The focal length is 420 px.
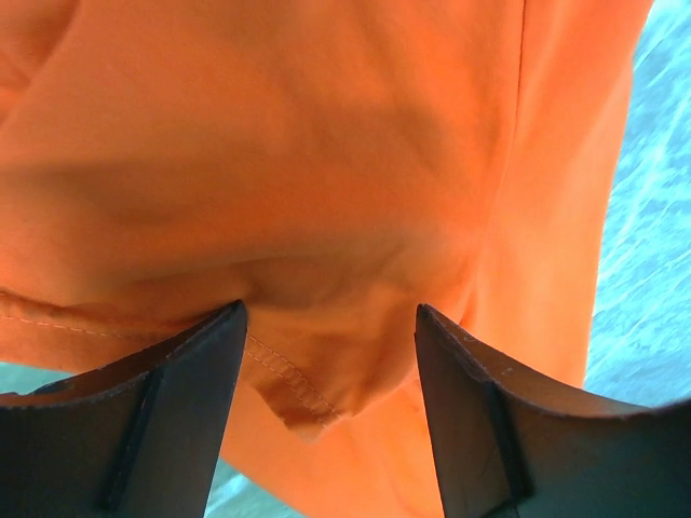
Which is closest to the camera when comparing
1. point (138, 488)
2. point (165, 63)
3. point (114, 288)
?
point (138, 488)

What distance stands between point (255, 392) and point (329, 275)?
0.204 feet

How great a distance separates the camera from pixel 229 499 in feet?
0.724

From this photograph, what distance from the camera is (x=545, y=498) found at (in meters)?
0.059

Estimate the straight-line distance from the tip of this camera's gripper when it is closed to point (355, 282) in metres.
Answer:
0.015

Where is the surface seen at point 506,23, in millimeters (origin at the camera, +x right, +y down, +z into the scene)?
(49, -72, 126)

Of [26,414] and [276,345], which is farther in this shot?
[276,345]

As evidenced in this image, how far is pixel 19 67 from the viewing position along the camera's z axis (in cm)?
9.1

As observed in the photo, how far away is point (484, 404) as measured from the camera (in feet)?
0.248

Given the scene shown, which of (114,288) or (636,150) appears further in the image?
(636,150)

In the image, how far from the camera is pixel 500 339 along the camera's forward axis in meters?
0.225

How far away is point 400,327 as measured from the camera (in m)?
0.169

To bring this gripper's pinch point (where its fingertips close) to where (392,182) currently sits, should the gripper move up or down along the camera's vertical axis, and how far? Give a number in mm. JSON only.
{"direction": "up", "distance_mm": 43}

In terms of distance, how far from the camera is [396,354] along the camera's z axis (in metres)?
0.172

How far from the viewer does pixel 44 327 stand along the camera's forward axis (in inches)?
4.70

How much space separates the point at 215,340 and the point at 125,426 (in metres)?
0.047

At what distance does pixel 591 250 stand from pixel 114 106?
0.723ft

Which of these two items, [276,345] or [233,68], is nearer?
[233,68]

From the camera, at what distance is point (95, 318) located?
123mm

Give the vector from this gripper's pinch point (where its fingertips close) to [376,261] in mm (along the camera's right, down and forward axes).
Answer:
(17, -18, 0)

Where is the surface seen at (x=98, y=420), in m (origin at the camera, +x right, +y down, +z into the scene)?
(-0.038, 0.024, 0.064)

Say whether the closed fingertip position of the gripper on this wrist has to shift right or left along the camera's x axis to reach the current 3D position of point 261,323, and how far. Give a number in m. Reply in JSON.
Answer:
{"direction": "left", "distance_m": 0.023}

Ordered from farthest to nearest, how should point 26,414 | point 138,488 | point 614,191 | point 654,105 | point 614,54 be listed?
point 614,191 > point 654,105 > point 614,54 > point 138,488 > point 26,414

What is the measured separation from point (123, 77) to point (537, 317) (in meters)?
0.220

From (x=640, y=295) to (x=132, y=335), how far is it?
1.046ft

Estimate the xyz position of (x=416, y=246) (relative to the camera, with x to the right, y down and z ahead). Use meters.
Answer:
(0.026, -0.005, 0.152)
